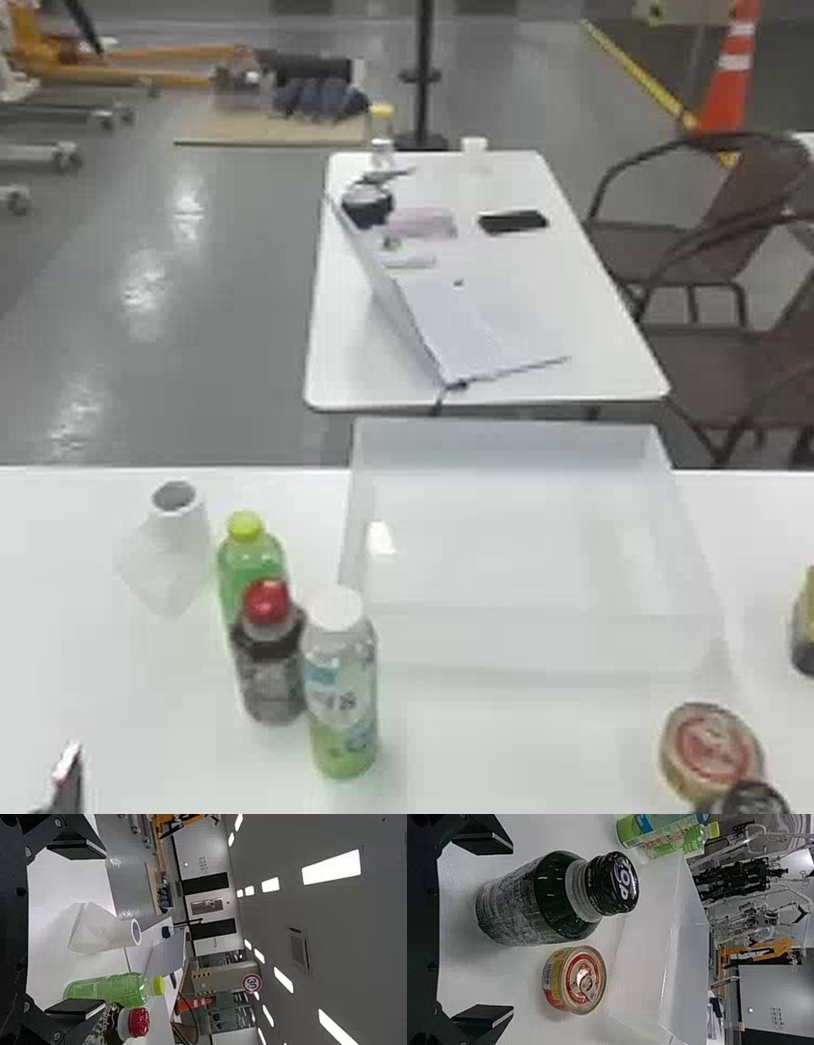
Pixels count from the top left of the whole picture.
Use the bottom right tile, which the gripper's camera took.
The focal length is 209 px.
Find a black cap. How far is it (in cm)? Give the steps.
Position in the image: (611, 883)
Edges: (606, 854), (617, 913)
Apparent size = √((617 - 606)² + (913 - 854)²) = 60 px
True size ≈ 3.5 cm
Depth = focal length · true size / apparent size = 209 · 3.5 / 60 = 12.2 cm
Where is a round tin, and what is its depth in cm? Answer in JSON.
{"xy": [575, 981], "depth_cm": 22.8}
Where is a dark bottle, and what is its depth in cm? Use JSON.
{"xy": [510, 908], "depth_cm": 14.6}
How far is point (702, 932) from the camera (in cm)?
57.6
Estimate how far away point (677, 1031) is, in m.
0.485
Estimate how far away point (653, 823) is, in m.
0.346
